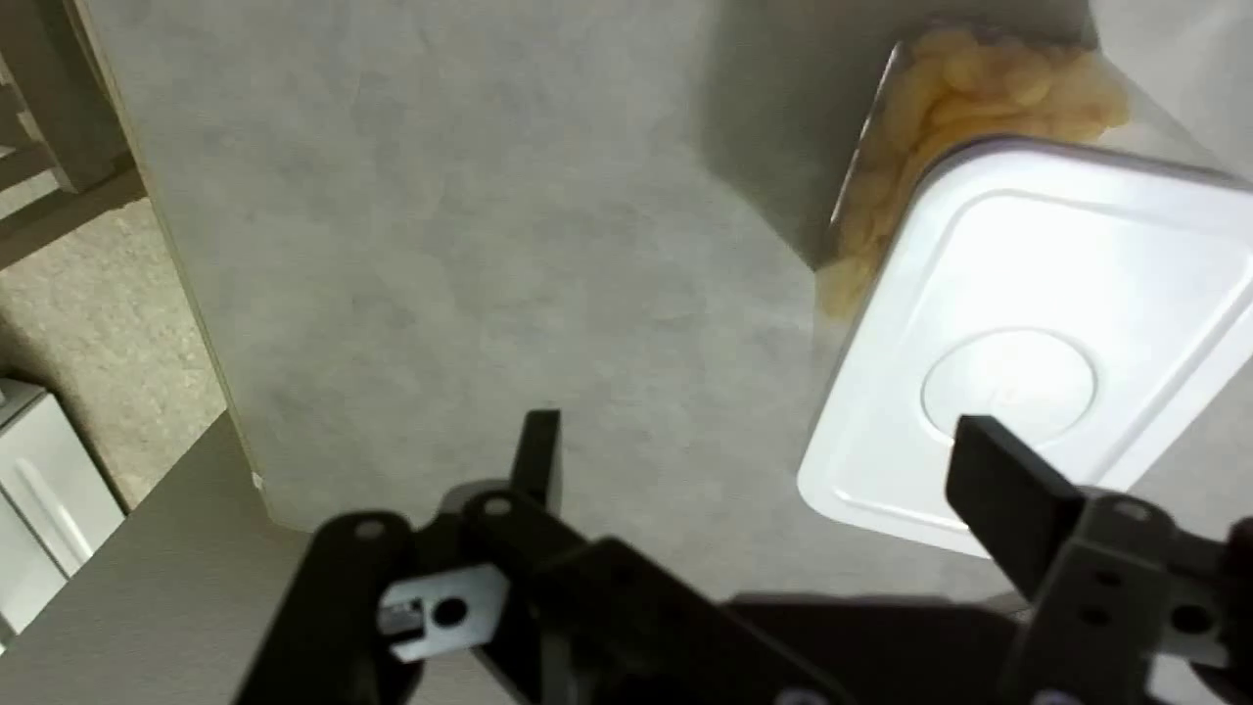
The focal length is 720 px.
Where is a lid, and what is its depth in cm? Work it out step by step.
Position in the image: (1054, 316)
Opposite edges: (875, 289), (1195, 415)
Size in the image = √((1195 − 875)² + (415 − 289)²) = 344 px
Real size ≈ 10.5 cm
Distance = focal length × real size ÷ size in the image = 720 × 10.5 ÷ 344 = 22.0 cm
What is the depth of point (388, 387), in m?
0.55
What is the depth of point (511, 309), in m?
0.47
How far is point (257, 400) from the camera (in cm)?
59.5
